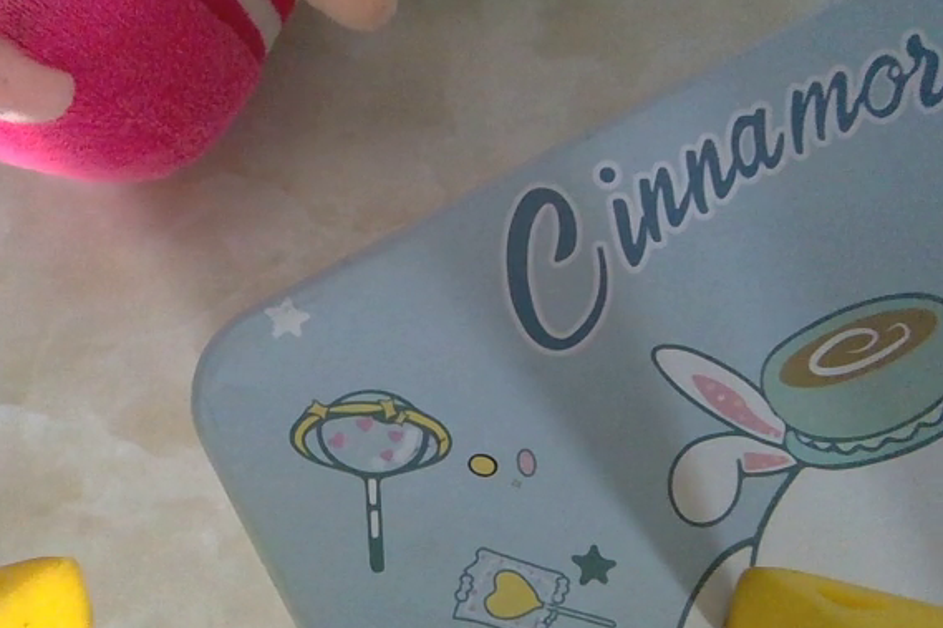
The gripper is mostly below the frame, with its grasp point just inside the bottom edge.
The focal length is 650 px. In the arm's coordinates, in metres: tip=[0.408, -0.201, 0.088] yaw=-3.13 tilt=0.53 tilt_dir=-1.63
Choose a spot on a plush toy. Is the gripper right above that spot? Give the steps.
Plush toy: at (95, 68)
Spot straight below the gripper: (408, 597)
Error right in the picture: about -0.055 m
Error up in the picture: about 0.088 m
Picture right, in the arm's axes = (cos(yaw), sin(yaw)) = (cos(-3.13), sin(-3.13)) = (-1.000, -0.012)
Picture up, in the arm's axes = (-sin(yaw), cos(yaw)) = (0.012, -1.000)
Move = error right * picture right + error up * picture up = -0.055 * (-1.000, -0.012) + 0.088 * (0.012, -1.000) = (0.056, -0.087) m
Target = tip + move = (0.408, -0.201) + (0.056, -0.087) = (0.464, -0.288) m
Distance to move = sqrt(0.056^2 + (-0.087)^2) = 0.103 m
Lined up (within 0.02 m)? 0.103 >= 0.02, so no
